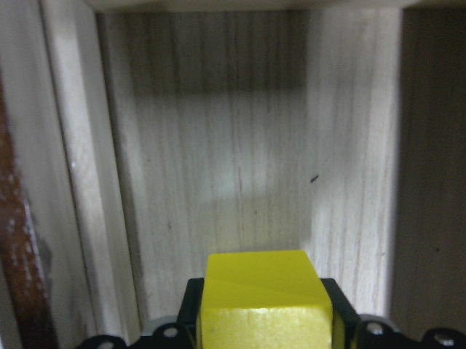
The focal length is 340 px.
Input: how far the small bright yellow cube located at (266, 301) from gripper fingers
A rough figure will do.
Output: 0.04 m
